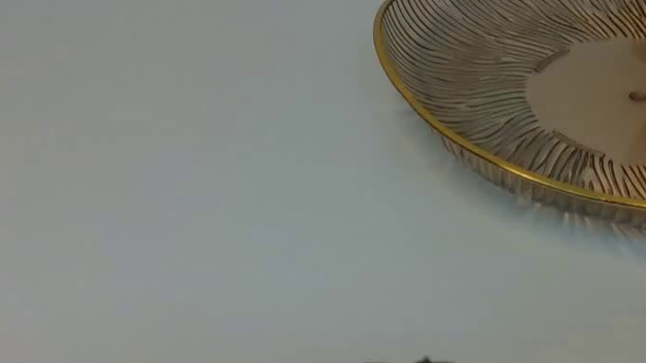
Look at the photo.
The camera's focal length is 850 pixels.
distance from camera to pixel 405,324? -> Close to 28.5 centimeters.
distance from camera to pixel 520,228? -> Close to 31.8 centimeters.
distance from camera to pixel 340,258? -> Close to 31.3 centimeters.
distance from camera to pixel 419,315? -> Close to 28.8 centimeters.
